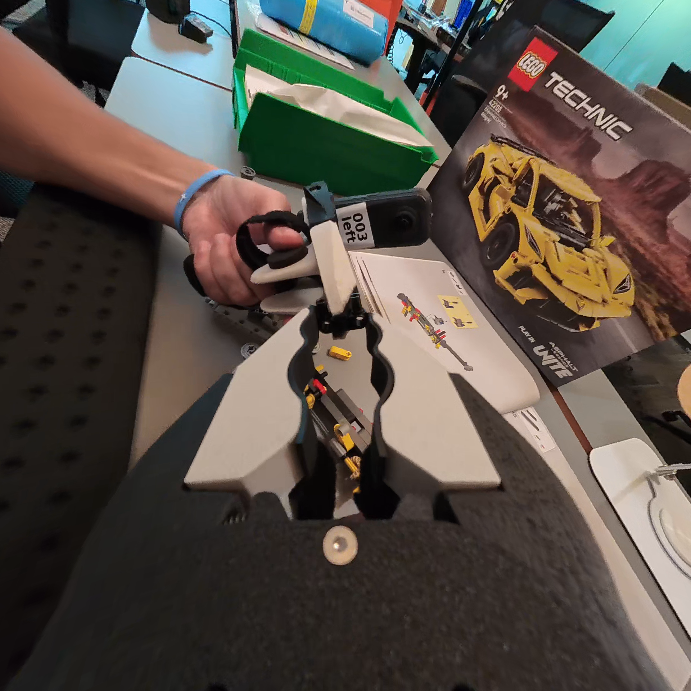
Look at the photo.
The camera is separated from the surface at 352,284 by 15 centimetres.
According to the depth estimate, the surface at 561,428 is 39 centimetres from the camera.
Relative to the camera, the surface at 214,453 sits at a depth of 7 centimetres.
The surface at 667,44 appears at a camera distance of 286 centimetres.
